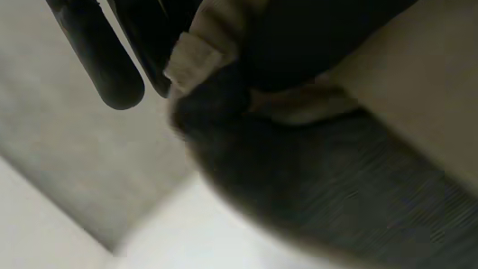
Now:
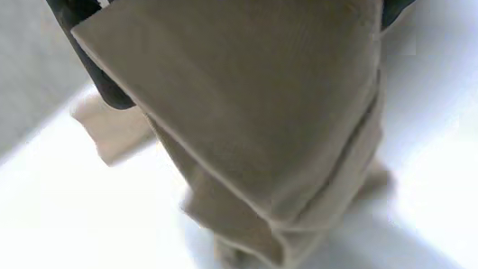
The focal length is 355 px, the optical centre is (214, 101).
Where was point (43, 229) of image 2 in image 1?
out of view
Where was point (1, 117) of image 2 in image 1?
[172, 148]
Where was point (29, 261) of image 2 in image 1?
out of view
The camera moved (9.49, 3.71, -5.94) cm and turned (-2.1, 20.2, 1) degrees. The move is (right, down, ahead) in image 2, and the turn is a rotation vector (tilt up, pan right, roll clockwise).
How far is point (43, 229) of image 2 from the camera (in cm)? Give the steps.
Match in image 1: out of view, so can't triangulate
Estimated depth ≈ 43.3 cm
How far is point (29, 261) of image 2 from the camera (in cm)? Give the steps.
Match in image 1: out of view, so can't triangulate
Estimated depth ≈ 40.7 cm
